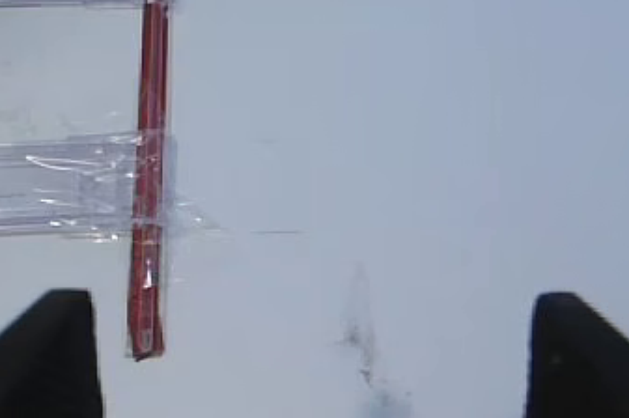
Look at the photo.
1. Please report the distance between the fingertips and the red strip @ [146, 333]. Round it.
8 in
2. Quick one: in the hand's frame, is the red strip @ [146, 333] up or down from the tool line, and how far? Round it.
4 in down
